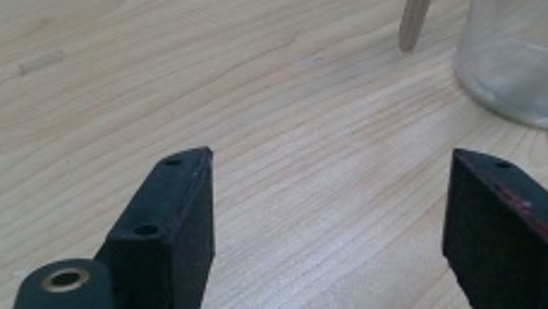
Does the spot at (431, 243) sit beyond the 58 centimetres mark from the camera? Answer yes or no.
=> No.
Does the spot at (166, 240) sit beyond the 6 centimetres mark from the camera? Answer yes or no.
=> Yes.
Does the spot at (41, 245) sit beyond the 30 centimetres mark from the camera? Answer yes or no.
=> No.
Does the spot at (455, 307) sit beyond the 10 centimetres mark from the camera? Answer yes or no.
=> Yes.
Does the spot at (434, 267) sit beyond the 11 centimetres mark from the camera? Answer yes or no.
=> Yes.
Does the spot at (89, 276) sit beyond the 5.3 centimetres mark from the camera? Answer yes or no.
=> Yes.
